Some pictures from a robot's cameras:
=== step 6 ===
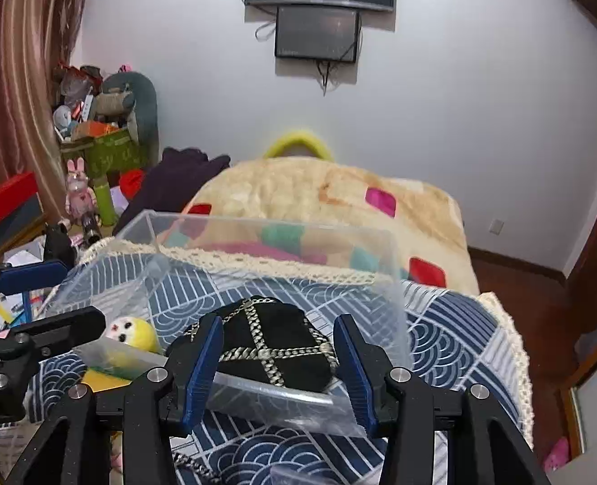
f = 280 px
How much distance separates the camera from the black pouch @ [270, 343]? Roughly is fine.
Approx. 0.18 metres
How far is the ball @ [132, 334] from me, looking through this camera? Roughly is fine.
Approx. 0.18 metres
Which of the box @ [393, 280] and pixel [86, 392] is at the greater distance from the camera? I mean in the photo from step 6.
The box @ [393, 280]
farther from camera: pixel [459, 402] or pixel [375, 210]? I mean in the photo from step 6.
Pixel [375, 210]
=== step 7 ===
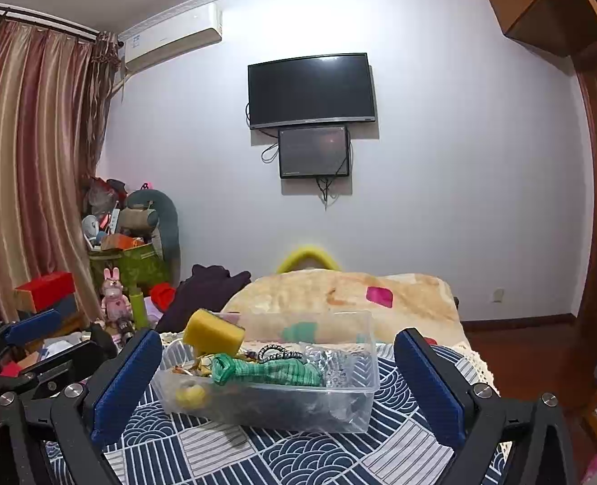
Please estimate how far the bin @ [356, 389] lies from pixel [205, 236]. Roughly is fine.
Approx. 1.73 metres
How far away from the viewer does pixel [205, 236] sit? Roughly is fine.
Approx. 1.81 metres
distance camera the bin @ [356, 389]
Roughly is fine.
Approx. 0.23 metres
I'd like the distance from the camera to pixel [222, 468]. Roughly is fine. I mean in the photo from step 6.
Approx. 0.14 metres
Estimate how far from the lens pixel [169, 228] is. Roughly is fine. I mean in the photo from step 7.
Approx. 1.70 metres
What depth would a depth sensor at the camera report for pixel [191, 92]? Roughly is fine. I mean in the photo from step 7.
Approx. 1.63 metres
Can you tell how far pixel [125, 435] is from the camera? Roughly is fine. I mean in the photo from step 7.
Approx. 0.23 metres
